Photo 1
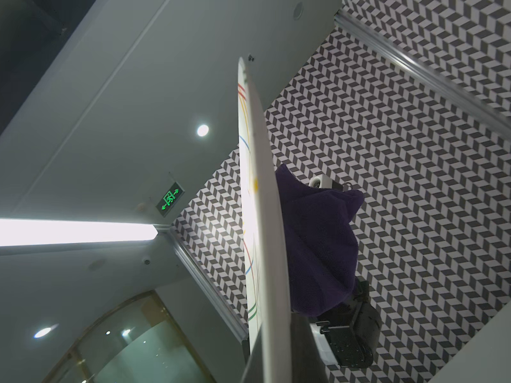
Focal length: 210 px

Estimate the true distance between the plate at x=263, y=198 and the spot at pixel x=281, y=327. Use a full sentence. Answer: The distance from the plate at x=263, y=198 to the spot at pixel x=281, y=327 is 4.2 cm.
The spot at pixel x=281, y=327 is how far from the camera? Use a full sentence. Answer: The z-distance from the camera to the spot at pixel x=281, y=327 is 6.8 cm.
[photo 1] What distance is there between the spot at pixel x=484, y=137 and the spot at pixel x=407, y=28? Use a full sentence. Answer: The direct distance between the spot at pixel x=484, y=137 and the spot at pixel x=407, y=28 works out to 36.9 cm.
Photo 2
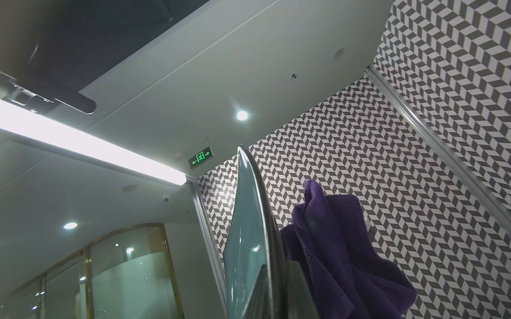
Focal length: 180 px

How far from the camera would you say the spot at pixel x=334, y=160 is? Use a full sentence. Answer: The spot at pixel x=334, y=160 is at a depth of 76.2 cm.
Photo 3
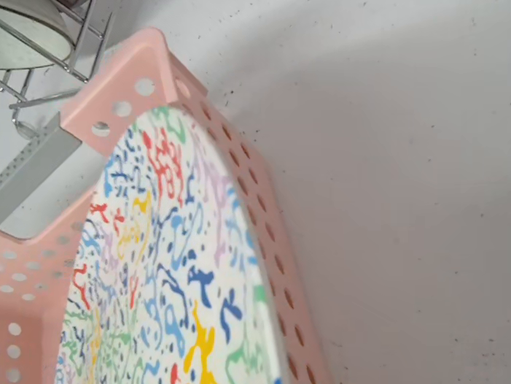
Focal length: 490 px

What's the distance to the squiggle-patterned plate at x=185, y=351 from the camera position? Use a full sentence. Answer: The squiggle-patterned plate at x=185, y=351 lies at roughly 12.4 cm from the camera.
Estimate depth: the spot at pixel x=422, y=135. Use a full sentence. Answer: Measured from the camera, the spot at pixel x=422, y=135 is 21.6 cm away.
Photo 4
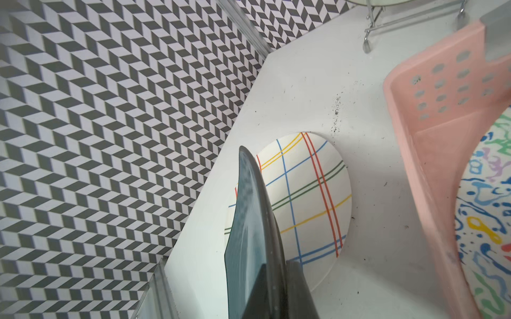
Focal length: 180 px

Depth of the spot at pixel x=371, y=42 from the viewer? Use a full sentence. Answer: The spot at pixel x=371, y=42 is at a depth of 29.9 cm.
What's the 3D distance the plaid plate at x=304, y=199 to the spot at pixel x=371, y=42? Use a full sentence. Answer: The segment joining the plaid plate at x=304, y=199 and the spot at pixel x=371, y=42 has a length of 27.1 cm.
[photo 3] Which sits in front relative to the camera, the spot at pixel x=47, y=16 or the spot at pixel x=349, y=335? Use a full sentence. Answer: Comparing the spot at pixel x=47, y=16 with the spot at pixel x=349, y=335, the nearer to the camera is the spot at pixel x=349, y=335.
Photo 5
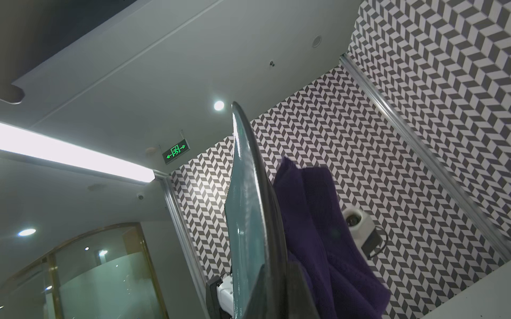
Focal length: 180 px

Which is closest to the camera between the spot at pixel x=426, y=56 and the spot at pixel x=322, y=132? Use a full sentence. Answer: When the spot at pixel x=426, y=56 and the spot at pixel x=322, y=132 are compared by distance to the camera, the closer is the spot at pixel x=426, y=56.
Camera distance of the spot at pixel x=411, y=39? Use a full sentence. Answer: The spot at pixel x=411, y=39 is at a depth of 51.1 cm.
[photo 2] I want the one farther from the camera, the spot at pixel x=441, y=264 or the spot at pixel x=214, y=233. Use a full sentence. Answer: Checking the spot at pixel x=441, y=264 against the spot at pixel x=214, y=233, the farther from the camera turns out to be the spot at pixel x=214, y=233.
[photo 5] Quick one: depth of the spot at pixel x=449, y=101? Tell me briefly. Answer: The depth of the spot at pixel x=449, y=101 is 50.5 cm.
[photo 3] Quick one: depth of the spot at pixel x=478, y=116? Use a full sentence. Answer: From the lens, the spot at pixel x=478, y=116 is about 20.6 cm away.
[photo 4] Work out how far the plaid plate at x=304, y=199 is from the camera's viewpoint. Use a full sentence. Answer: Along the camera's viewing axis, the plaid plate at x=304, y=199 is 25.7 cm out.
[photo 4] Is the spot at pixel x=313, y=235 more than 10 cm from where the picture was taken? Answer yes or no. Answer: Yes
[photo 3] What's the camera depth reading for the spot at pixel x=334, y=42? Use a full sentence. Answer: The range from the camera to the spot at pixel x=334, y=42 is 26.5 cm.
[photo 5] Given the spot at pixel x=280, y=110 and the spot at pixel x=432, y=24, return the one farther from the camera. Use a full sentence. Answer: Between the spot at pixel x=280, y=110 and the spot at pixel x=432, y=24, the greater distance from the camera belongs to the spot at pixel x=280, y=110.
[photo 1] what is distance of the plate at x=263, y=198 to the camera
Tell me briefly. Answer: The depth at the plate at x=263, y=198 is 8.4 cm.
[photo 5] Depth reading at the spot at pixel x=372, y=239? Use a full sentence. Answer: The distance between the camera and the spot at pixel x=372, y=239 comes out to 20.8 cm.
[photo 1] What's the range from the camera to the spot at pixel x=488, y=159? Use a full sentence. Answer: Relative to the camera, the spot at pixel x=488, y=159 sits at a depth of 57.8 cm.
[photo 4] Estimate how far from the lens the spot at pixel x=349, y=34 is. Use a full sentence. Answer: From the lens, the spot at pixel x=349, y=34 is about 35.2 cm away.
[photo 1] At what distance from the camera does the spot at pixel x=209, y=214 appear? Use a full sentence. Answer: Relative to the camera, the spot at pixel x=209, y=214 sits at a depth of 83.1 cm.
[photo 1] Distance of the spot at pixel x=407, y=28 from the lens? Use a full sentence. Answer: The depth at the spot at pixel x=407, y=28 is 60.5 cm.
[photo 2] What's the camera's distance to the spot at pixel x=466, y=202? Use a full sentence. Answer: The spot at pixel x=466, y=202 has a depth from the camera of 60.9 cm.
